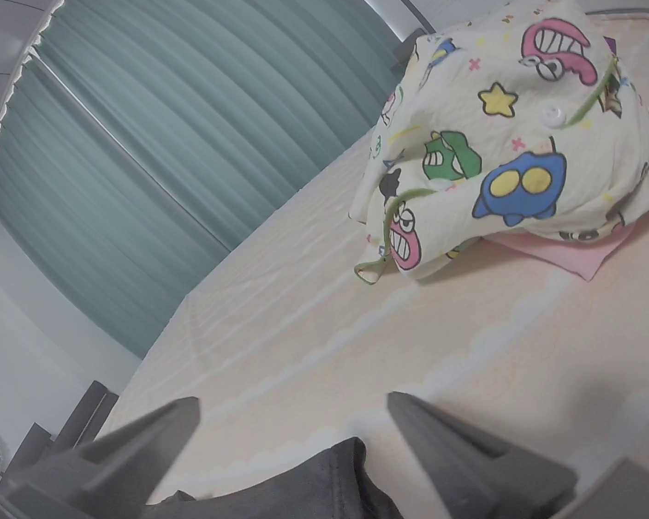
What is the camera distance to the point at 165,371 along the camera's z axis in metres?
0.458

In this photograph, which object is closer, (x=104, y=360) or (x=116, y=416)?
(x=116, y=416)

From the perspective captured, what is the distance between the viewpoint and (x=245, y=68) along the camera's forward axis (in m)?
1.119

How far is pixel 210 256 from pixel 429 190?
1639 millimetres

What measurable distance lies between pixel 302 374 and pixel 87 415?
238.5 cm

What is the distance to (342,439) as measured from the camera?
12.2cm

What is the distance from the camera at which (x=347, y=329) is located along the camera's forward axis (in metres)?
0.199

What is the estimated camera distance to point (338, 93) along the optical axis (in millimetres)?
1262

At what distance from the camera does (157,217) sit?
1.381 meters

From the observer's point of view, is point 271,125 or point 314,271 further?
point 271,125

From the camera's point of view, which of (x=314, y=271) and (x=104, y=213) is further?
(x=104, y=213)

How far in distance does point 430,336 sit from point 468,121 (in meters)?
0.129

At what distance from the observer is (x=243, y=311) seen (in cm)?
40.2

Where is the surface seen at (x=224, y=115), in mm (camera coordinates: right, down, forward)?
(-551, -856, 1209)

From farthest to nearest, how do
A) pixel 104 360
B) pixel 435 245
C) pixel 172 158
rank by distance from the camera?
pixel 104 360 > pixel 172 158 > pixel 435 245

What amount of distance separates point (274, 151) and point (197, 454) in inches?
56.95

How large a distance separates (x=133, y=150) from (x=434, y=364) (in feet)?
5.951

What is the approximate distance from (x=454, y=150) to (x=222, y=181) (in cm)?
147.2

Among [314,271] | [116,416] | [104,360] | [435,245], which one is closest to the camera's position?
[435,245]

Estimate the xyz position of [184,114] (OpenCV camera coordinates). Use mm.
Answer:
(-799, -891, 1159)

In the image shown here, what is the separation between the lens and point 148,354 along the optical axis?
81.6 centimetres

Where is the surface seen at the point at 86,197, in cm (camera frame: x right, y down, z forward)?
(-170.9, -50.1, 120.5)

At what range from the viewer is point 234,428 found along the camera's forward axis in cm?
18.3
